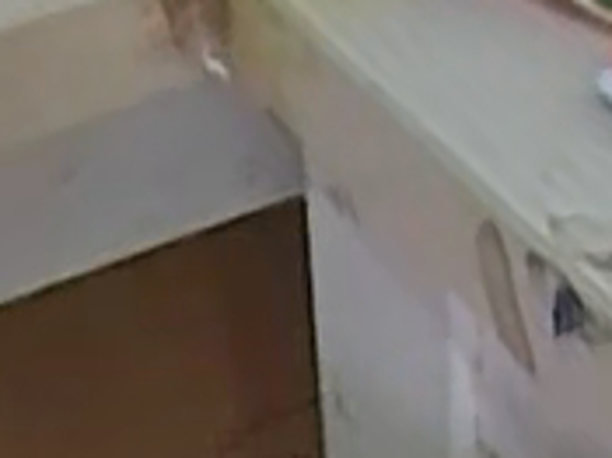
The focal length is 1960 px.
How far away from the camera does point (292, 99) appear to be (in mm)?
346

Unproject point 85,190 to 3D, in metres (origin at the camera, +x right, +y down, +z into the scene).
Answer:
(-0.041, -0.007, 0.373)

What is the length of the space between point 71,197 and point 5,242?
0.01m

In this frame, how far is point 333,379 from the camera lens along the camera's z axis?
397 millimetres

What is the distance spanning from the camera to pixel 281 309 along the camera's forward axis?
0.53 metres

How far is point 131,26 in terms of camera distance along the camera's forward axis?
0.35 meters

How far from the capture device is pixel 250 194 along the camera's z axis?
401 mm

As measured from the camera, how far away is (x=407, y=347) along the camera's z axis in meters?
0.36

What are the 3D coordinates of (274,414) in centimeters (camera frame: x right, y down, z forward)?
(-0.9, 5.3, 56.5)

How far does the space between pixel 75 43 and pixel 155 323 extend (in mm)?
195

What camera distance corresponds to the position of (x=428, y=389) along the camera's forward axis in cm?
36.1

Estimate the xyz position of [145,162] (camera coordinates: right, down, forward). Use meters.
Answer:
(-0.031, -0.013, 0.377)

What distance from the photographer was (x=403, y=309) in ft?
1.16

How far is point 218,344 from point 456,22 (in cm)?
22.9

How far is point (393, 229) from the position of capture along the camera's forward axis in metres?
0.34
